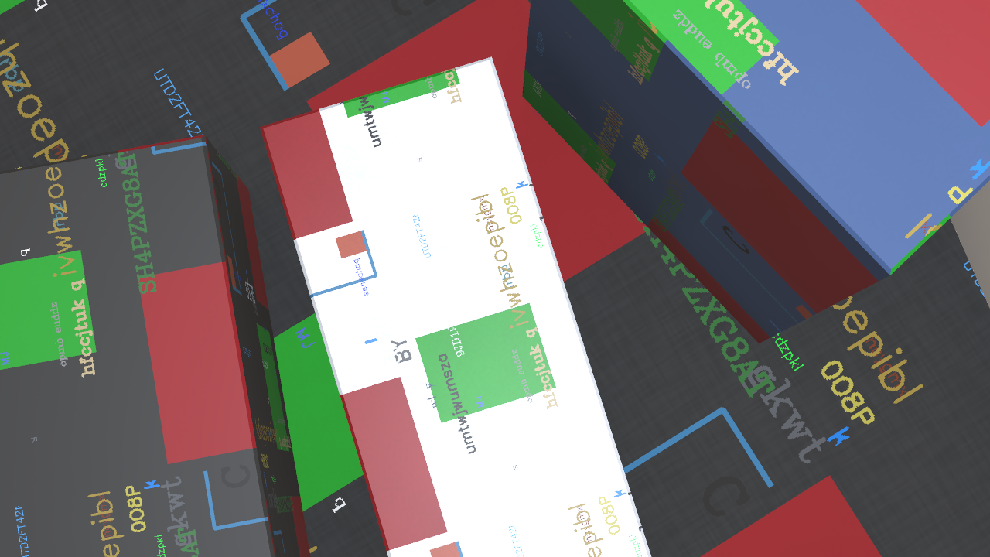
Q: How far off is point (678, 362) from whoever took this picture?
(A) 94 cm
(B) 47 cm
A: (B) 47 cm
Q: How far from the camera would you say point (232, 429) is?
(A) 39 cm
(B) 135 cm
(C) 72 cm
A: (A) 39 cm
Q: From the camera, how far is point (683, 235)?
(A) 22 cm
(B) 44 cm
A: (B) 44 cm
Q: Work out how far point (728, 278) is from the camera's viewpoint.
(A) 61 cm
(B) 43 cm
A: (B) 43 cm
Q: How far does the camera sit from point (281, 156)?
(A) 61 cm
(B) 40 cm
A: (B) 40 cm
